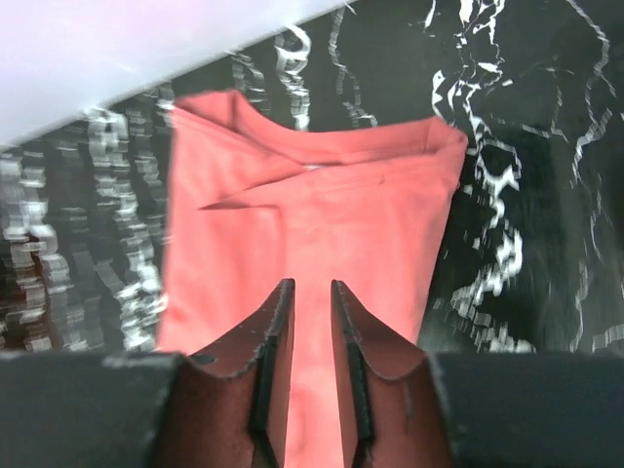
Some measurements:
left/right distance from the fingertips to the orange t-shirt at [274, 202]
Something like 3.2 centimeters left.
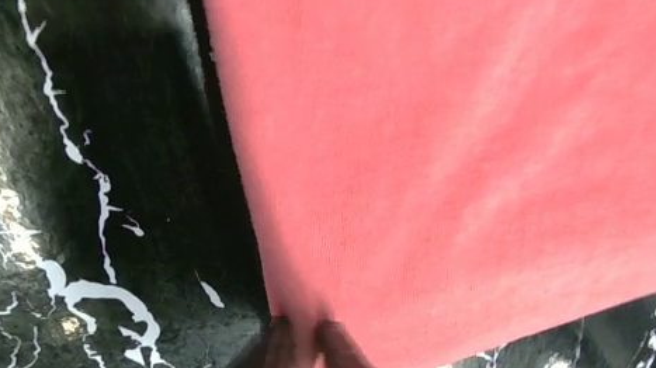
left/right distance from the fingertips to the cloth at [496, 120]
Something like 4.8 centimeters right.
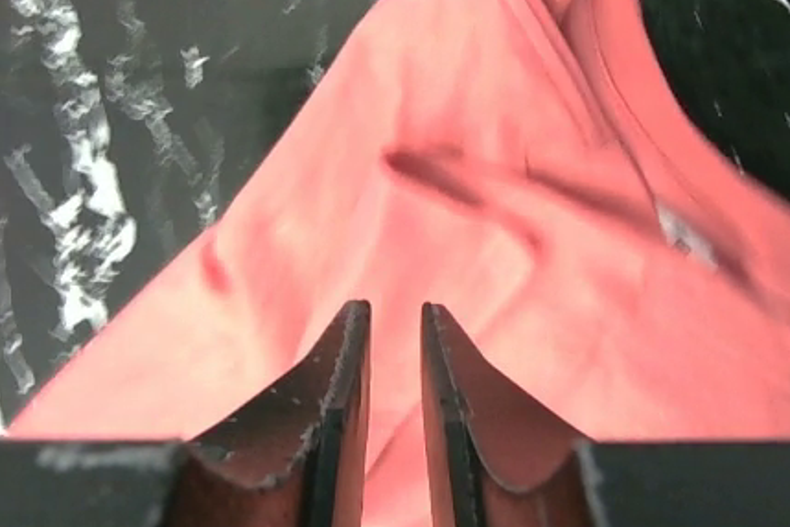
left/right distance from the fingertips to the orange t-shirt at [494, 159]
Something like 3.6 centimeters right.
